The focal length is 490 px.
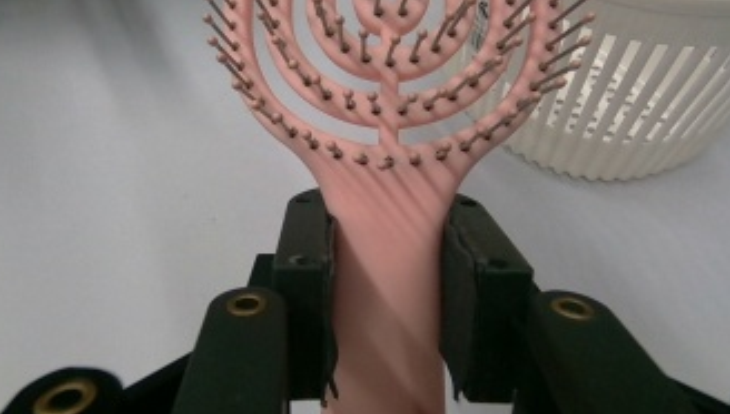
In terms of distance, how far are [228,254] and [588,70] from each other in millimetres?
169

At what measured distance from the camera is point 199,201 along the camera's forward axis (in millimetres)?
237

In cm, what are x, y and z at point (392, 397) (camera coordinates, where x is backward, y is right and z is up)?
(-8.3, 0.5, -3.2)

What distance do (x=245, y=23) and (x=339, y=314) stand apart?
5.3cm

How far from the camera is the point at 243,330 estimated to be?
6.2 centimetres

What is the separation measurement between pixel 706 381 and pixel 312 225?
179 millimetres

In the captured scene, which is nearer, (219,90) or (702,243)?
(702,243)

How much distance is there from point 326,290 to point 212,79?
0.25 meters

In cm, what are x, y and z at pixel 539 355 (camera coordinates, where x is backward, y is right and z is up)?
(-6.4, 2.2, -1.9)

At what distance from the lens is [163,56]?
30.4cm

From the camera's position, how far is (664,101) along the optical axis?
188mm

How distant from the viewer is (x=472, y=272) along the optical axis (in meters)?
0.07

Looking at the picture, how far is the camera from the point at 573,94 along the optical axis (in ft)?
0.65

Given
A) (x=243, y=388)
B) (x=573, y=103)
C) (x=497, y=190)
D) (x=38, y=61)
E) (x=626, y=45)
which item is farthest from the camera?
(x=38, y=61)

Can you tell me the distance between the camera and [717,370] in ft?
0.62

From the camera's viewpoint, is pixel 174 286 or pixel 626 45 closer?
pixel 626 45

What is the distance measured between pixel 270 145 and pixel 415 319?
190 mm

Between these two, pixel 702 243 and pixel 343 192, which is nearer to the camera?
pixel 343 192

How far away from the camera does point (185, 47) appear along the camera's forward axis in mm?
308

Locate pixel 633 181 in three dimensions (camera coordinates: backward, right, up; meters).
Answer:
(-0.238, 0.127, 0.012)

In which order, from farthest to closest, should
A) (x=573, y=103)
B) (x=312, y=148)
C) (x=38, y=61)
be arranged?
(x=38, y=61), (x=573, y=103), (x=312, y=148)

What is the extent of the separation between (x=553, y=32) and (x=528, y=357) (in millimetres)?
51

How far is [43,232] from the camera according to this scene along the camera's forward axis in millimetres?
229
